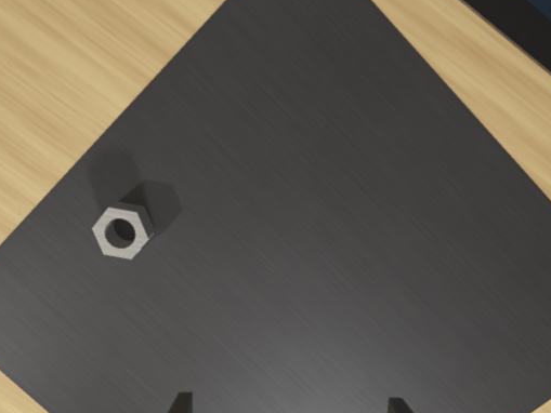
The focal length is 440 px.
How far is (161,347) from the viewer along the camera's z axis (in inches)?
10.04

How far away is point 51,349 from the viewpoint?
256mm

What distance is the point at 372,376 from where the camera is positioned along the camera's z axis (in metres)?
0.259

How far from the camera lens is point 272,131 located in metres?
0.227

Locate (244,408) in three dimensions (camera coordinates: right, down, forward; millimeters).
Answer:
(-19, 119, 264)

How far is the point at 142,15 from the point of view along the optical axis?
21.4cm

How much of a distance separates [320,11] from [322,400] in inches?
8.37

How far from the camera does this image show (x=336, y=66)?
0.219m

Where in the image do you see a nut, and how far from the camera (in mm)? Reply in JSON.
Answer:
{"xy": [110, 236], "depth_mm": 232}

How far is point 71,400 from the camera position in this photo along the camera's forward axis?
263mm

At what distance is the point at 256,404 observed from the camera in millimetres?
263

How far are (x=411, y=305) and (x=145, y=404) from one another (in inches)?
6.53

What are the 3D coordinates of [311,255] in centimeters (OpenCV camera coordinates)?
(1.9, 2.6, 24.2)
